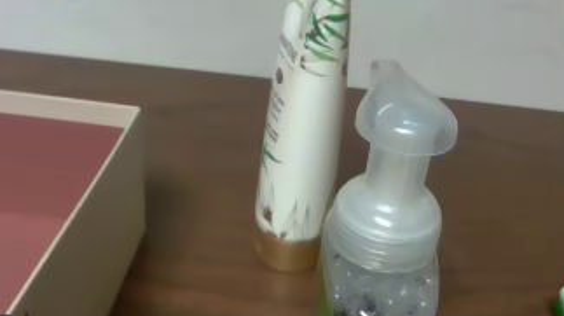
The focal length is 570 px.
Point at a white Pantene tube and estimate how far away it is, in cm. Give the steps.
Location: (311, 63)
Endpoints: (272, 84), (343, 93)
Size in pixels = sqrt((343 - 272)^2 + (93 - 84)^2) = 72 px
Real size: about 3.9 cm
Depth = focal length * real size / size in pixels = 570 * 3.9 / 72 = 30.9 cm
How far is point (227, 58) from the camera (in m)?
0.619
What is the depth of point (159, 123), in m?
0.515
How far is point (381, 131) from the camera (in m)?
0.193
